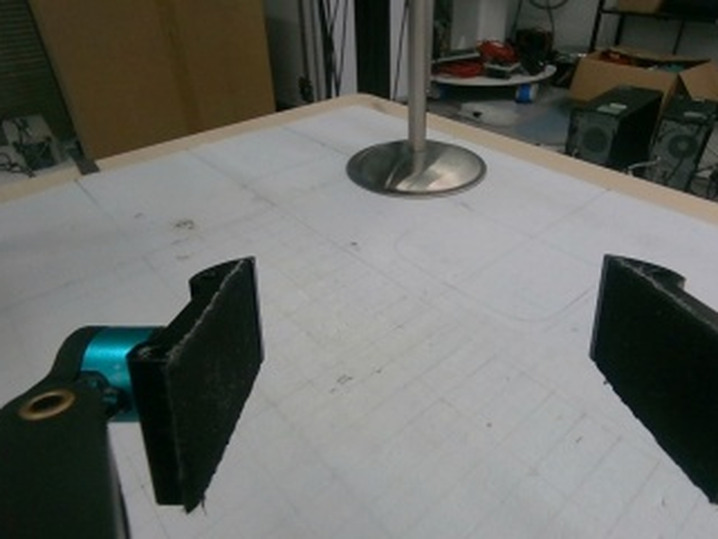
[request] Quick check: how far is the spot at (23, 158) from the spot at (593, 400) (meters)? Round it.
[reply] 2.4
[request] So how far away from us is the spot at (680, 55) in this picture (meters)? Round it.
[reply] 2.9
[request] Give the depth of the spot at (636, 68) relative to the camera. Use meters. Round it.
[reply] 2.3
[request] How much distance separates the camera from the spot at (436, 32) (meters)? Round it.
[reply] 3.1
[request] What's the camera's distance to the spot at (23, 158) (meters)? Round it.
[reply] 2.0
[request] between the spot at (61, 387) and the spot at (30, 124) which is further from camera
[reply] spot at (30, 124)
